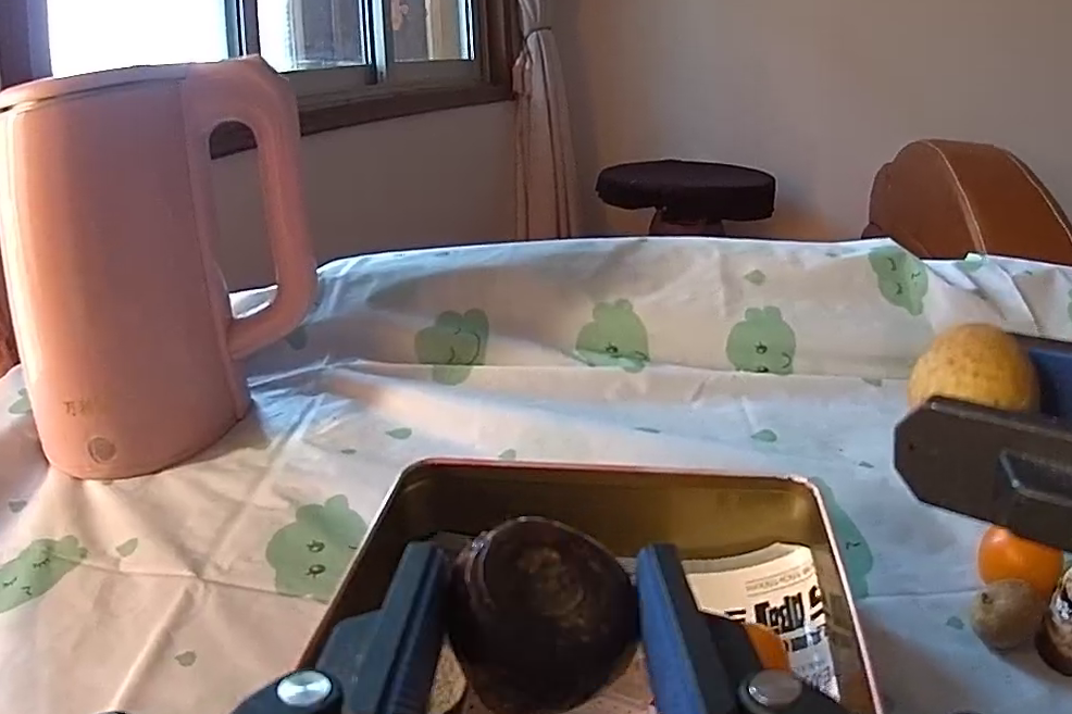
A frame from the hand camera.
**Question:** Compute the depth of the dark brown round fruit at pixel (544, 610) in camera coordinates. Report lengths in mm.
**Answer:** about 109 mm

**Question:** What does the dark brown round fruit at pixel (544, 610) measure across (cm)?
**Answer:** about 3.3 cm

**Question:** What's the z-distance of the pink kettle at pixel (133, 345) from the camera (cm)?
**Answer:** about 29.4 cm

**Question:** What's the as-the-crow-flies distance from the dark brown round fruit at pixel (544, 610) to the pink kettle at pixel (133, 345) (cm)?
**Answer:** about 28.6 cm

